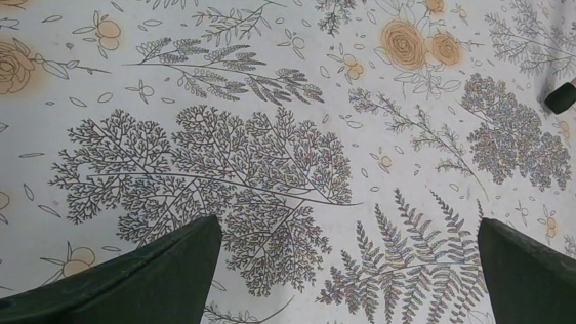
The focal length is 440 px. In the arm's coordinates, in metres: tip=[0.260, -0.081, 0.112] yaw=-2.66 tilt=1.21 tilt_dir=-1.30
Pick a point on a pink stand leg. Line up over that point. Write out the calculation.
Pink stand leg: pixel (564, 95)
Spot straight below the gripper: (254, 255)
Offset right in the picture ~ 0.253 m
Offset up in the picture ~ 0.145 m
Picture right, in the arm's axes = (cos(yaw), sin(yaw)) = (cos(-2.66), sin(-2.66)) = (-0.886, -0.463)
Picture up, in the arm's axes = (-sin(yaw), cos(yaw)) = (0.463, -0.886)
Move = offset right * picture right + offset up * picture up = 0.253 * (-0.886, -0.463) + 0.145 * (0.463, -0.886) = (-0.157, -0.246) m
Goal = tip + move = (0.260, -0.081) + (-0.157, -0.246) = (0.103, -0.327) m
Distance to move = sqrt((-0.157)**2 + (-0.246)**2) = 0.292 m
Lined up before the move (within 0.02 m)? 0.292 >= 0.02, so no
